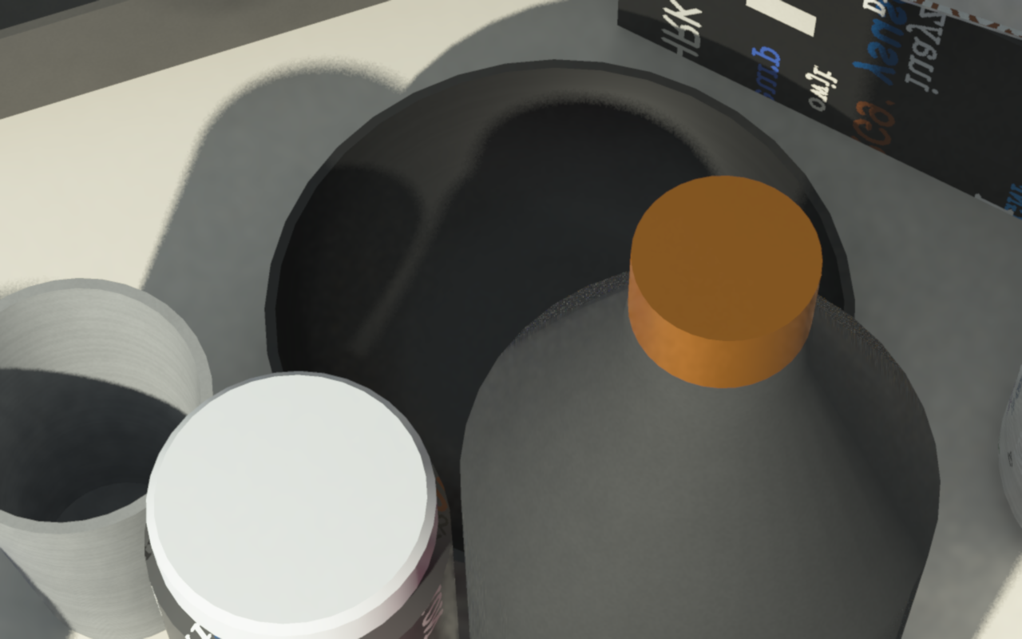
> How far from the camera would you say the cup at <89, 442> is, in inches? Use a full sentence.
The estimated depth of the cup at <89, 442> from the camera is 28.0 in.
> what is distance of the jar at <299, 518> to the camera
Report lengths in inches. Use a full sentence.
The jar at <299, 518> sits 22.7 in from the camera.
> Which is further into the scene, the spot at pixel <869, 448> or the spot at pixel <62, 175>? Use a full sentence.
In this photo, of the spot at pixel <869, 448> and the spot at pixel <62, 175>, the more distant one is the spot at pixel <62, 175>.
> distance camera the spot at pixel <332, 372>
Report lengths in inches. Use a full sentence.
From the viewpoint of this photo, the spot at pixel <332, 372> is 28.7 in away.
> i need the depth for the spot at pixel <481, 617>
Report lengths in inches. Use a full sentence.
In this image, the depth of the spot at pixel <481, 617> is roughly 19.4 in.
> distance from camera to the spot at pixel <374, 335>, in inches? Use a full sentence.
The distance between the lens and the spot at pixel <374, 335> is 29.3 in.
